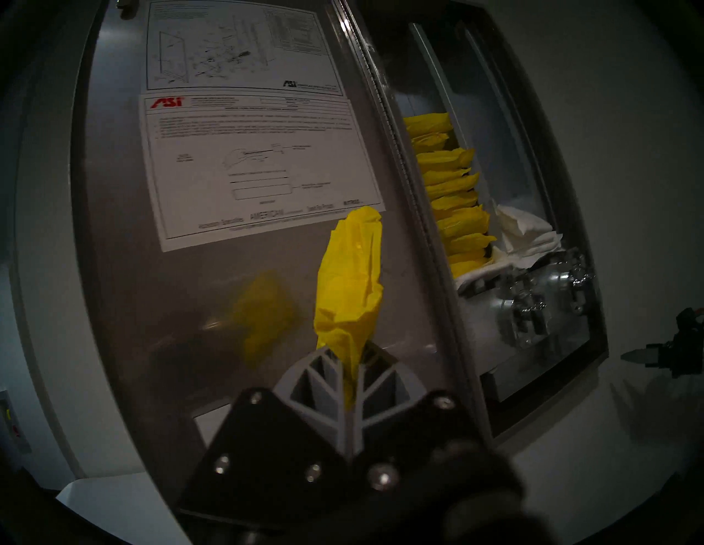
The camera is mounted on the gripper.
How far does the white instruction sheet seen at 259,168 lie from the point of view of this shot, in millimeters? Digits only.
220
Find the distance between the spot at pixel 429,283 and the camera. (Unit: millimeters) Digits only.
297
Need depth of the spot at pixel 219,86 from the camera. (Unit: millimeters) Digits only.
210
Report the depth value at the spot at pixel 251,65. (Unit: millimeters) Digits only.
228
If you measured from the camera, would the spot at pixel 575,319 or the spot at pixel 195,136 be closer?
spot at pixel 195,136
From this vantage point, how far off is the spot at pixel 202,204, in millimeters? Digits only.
192
